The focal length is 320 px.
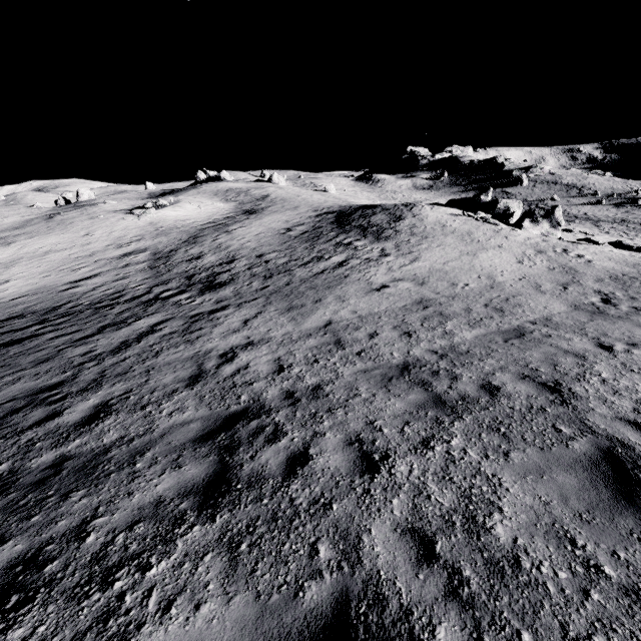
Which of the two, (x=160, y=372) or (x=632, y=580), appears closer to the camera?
(x=632, y=580)

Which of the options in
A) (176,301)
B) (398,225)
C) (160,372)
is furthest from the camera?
(398,225)

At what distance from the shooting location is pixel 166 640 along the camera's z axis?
2.64 m

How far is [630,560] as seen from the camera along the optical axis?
299 cm

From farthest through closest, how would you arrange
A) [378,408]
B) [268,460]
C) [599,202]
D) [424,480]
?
1. [599,202]
2. [378,408]
3. [268,460]
4. [424,480]

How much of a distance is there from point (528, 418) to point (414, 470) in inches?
94.8

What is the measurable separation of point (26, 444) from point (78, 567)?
4.03 meters

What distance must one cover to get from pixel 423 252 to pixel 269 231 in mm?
15693

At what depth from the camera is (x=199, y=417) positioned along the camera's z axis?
645cm

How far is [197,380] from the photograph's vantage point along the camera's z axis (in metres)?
8.02

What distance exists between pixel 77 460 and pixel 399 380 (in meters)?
6.22

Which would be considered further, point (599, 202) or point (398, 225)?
point (599, 202)

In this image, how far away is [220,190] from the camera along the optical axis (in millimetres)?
61438

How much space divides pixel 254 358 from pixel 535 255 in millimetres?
17490

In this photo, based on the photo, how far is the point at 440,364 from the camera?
25.7 ft

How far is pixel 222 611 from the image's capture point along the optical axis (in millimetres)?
2836

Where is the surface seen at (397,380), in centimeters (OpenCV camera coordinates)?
(172, 134, 721)

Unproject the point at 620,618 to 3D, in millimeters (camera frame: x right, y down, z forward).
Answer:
(2386, 2370, 2549)

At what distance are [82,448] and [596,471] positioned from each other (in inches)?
315

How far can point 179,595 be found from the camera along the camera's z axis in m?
2.99

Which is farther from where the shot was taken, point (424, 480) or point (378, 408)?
point (378, 408)

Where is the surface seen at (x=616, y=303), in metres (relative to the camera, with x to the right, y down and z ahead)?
(10.79, -0.60, 11.68)

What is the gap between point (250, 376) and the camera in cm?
798
